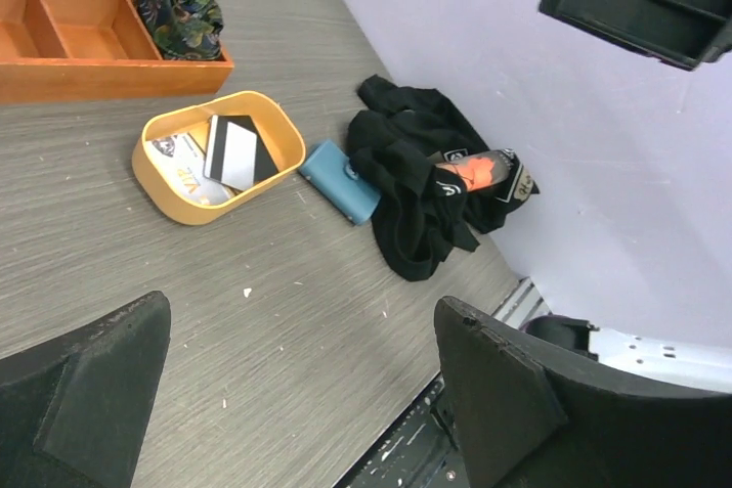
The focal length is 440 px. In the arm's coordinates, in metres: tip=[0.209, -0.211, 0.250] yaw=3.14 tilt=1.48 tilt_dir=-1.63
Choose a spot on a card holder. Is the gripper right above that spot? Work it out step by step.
Card holder: pixel (354, 196)
Where the gripper would land: (111, 425)
Gap right in the image ≈ 0.213 m
Gap up in the image ≈ 0.288 m
Image right, in the arm's axes = (cos(yaw), sin(yaw)) = (cos(3.14), sin(3.14)) = (-1.000, 0.002)
Image up, in the arm's axes = (-sin(yaw), cos(yaw)) = (-0.002, -1.000)
Move = gap right × image right + gap up × image up = 0.213 × (-1.000, 0.002) + 0.288 × (-0.002, -1.000) = (-0.214, -0.288) m
New position = tip + move = (0.209, -0.211) + (-0.214, -0.288) = (-0.005, -0.499) m
Length of the move = √((-0.214)² + (-0.288)²) = 0.359 m
Lined up (within 0.02 m)? 0.359 ≥ 0.02, so no
